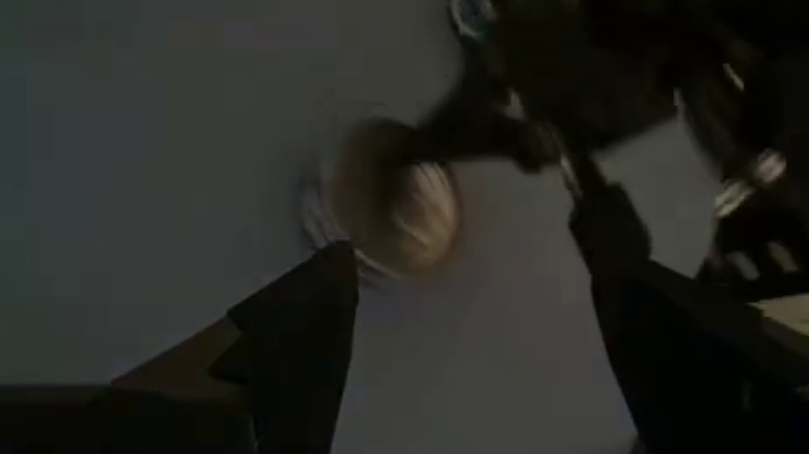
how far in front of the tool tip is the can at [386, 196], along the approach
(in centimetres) Approx. 17.7 centimeters
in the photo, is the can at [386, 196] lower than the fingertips No
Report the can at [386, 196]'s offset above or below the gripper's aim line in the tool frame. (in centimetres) Down: 5.6 centimeters
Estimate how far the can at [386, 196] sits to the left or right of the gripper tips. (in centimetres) Left: 3.0 centimeters
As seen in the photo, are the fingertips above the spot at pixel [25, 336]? Yes
